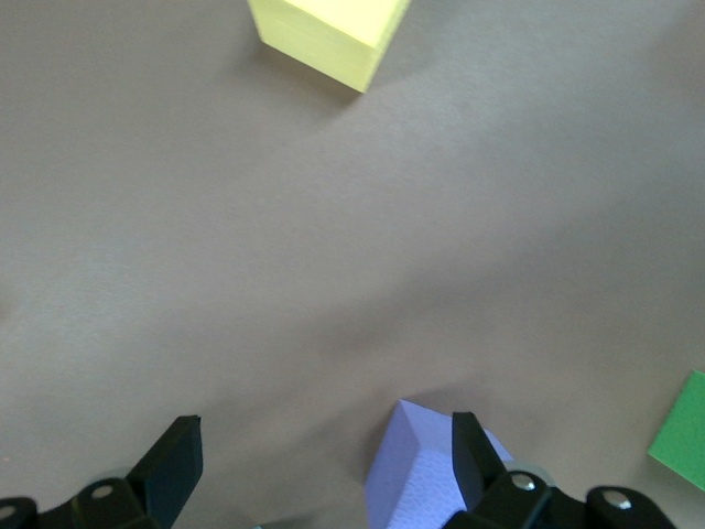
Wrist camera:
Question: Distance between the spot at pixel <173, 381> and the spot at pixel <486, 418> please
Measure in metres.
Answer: 0.186 metres

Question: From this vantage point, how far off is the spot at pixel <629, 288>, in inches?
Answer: 10.1 inches

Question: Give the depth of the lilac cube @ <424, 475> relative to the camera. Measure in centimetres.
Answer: 20.2 centimetres

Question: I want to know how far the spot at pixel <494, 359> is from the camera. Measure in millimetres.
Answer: 255 millimetres

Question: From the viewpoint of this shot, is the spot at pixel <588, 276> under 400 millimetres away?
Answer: yep

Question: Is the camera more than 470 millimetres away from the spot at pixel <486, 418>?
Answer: nope

